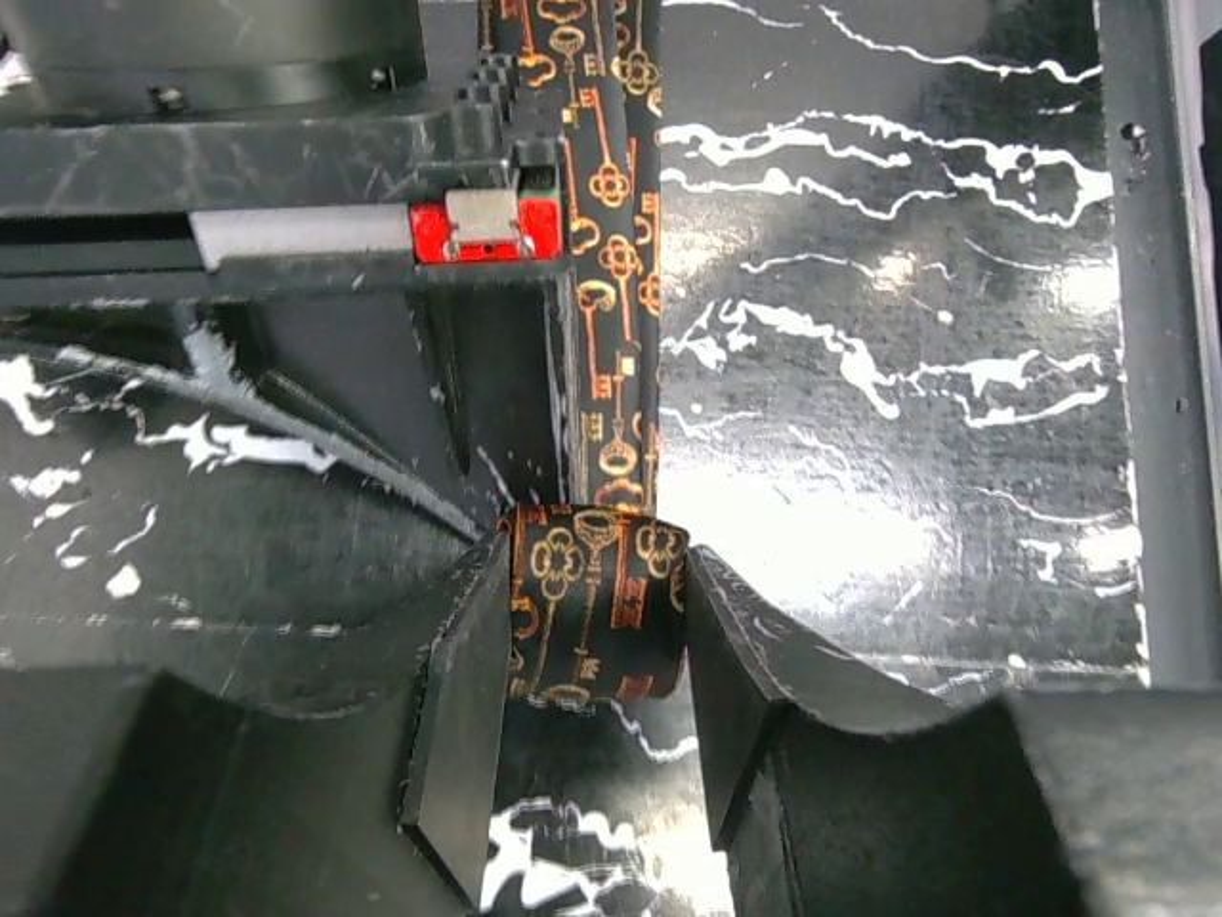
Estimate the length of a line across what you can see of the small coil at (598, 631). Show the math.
Real size ≈ 3.8 cm
Edge pixels: (598, 509), (598, 702)
Size in pixels = 702 - 509 = 193 px
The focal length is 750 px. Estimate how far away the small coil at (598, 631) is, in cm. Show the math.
Depth = focal length · real size / size in pixels = 750 · 3.8 / 193 = 14.8 cm
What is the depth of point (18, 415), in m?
0.174
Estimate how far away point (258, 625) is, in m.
0.172
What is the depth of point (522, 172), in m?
0.103
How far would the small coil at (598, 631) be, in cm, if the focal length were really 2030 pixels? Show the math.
Depth = focal length · real size / size in pixels = 2030 · 3.8 / 193 = 40.0 cm
